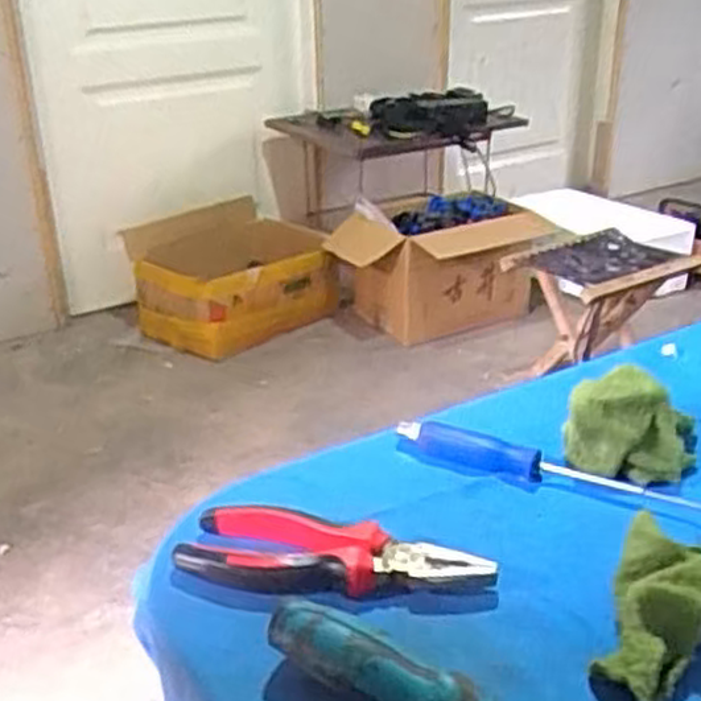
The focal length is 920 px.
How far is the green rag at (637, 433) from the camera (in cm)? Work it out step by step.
Edge pixels: (562, 435), (696, 435)
Physical size across the view: about 8.1 cm
Size in pixels = 696 - 562 = 134 px
Depth = focal length * physical size / size in pixels = 920 * 8.1 / 134 = 55.6 cm
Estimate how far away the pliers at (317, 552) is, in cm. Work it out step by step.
Edge pixels: (179, 544), (499, 574)
Physical size across the view: about 16.4 cm
Size in pixels = sqrt((499 - 179)^2 + (574 - 544)^2) = 321 px
Depth = focal length * physical size / size in pixels = 920 * 16.4 / 321 = 47.0 cm
